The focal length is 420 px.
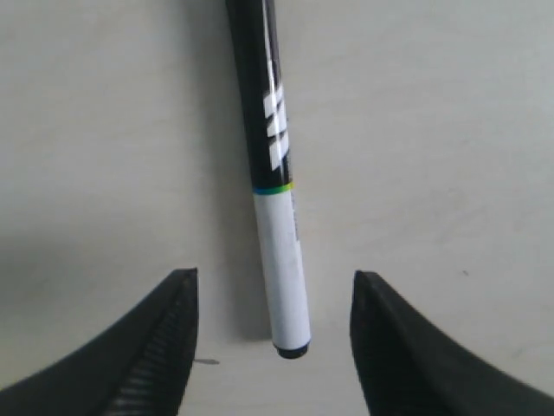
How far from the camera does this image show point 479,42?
0.151 metres

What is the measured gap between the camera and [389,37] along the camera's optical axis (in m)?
0.148

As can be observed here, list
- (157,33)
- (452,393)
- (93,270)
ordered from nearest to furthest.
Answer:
(452,393) → (157,33) → (93,270)

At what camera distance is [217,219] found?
0.161 metres

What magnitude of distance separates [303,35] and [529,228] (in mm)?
119

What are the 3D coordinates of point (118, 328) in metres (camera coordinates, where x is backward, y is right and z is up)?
(-0.084, -0.031, -0.027)

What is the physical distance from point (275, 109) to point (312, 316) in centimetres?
8.9

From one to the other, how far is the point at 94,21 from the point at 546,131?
0.166 m

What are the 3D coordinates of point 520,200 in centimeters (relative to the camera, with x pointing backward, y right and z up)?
(-17.0, 9.7, -0.5)

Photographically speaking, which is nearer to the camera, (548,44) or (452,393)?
(452,393)

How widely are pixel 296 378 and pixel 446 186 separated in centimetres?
10.2

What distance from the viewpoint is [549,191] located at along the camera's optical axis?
6.70 inches

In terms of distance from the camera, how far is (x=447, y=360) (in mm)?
76

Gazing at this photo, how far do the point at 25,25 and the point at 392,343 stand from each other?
0.464 ft

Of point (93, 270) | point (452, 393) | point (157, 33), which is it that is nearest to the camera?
point (452, 393)

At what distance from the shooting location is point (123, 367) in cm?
7.0

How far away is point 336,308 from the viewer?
0.176 meters

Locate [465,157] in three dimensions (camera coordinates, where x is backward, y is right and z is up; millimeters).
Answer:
(-163, 72, 12)

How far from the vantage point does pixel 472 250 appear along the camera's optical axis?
175mm

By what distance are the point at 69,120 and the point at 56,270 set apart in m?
0.057

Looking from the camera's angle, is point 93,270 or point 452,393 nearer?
point 452,393

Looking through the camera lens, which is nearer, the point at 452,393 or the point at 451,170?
the point at 452,393

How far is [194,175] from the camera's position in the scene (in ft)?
0.510
